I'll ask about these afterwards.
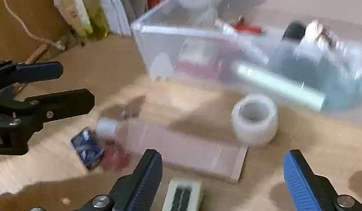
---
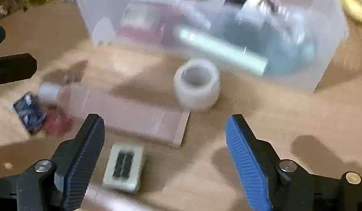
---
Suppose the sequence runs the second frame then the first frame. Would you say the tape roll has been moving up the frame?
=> no
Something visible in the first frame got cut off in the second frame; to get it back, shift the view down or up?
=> up
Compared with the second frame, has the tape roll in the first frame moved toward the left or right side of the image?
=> right
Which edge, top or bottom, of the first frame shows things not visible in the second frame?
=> top
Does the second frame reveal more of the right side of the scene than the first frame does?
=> yes
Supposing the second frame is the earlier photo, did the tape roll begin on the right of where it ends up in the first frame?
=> no
